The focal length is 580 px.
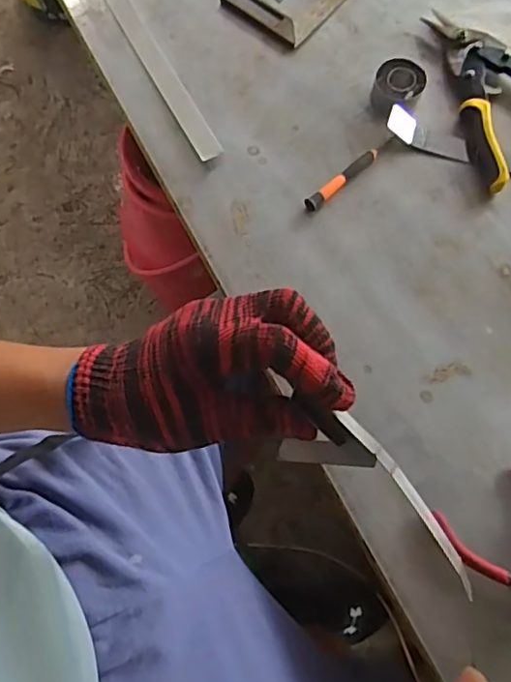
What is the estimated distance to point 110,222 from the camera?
143.3cm

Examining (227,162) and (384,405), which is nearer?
(384,405)

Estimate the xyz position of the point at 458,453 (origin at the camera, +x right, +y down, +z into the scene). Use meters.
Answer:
(0.186, 0.103, 0.534)

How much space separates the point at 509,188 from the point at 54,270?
3.701 feet

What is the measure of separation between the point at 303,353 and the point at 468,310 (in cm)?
33.7

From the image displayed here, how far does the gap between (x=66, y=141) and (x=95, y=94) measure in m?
0.157

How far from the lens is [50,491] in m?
0.452

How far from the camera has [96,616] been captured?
42.0cm

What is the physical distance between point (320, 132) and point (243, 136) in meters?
0.085

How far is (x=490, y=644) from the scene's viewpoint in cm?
51.4

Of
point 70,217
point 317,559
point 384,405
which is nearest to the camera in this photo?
point 384,405

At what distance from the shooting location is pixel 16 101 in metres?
1.546

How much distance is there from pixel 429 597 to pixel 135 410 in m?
0.349

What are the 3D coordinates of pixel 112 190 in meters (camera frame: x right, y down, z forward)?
(-0.363, -0.384, 1.459)

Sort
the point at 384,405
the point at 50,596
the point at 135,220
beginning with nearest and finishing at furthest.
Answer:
1. the point at 50,596
2. the point at 384,405
3. the point at 135,220

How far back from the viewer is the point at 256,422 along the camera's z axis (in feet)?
1.023

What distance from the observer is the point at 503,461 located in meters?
0.533

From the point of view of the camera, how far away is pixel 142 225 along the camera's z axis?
0.949 metres

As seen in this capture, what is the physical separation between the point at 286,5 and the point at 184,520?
0.587 m

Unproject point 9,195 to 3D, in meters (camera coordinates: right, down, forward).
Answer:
(-0.626, -0.369, 1.456)

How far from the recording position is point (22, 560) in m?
0.361

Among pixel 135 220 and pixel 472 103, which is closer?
pixel 472 103
